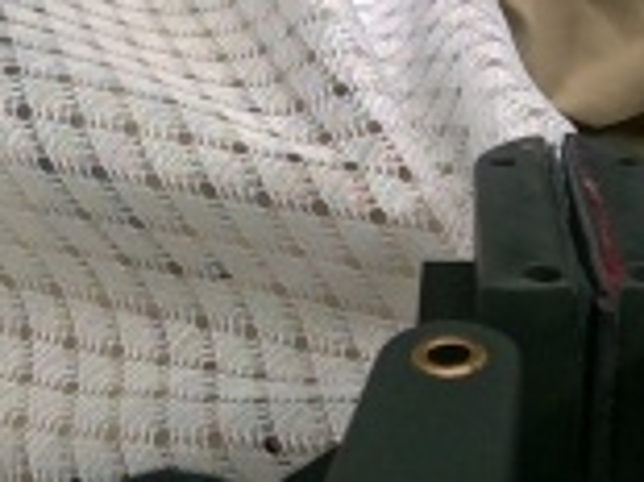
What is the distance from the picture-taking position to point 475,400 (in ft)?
0.221

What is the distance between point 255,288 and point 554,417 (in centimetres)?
6.2

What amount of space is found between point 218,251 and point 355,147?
0.025 meters

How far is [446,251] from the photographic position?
117 millimetres

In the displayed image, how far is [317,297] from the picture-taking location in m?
0.131

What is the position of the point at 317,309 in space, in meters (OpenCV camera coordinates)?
(0.000, 0.010, 0.132)

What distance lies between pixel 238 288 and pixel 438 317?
5.0 centimetres

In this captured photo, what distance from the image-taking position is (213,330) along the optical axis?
0.138 metres

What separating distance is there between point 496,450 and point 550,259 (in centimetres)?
2.5

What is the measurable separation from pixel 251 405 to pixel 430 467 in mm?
75

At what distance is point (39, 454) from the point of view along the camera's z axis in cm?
13.7

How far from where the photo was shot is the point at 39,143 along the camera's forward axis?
12.5 centimetres

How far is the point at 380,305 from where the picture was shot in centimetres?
12.8

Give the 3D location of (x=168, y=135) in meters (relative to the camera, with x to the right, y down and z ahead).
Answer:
(-0.020, -0.015, 0.127)

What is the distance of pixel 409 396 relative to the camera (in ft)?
0.226

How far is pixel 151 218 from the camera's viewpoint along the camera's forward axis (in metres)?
0.130

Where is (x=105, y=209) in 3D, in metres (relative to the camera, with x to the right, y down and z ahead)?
(-0.029, -0.005, 0.130)
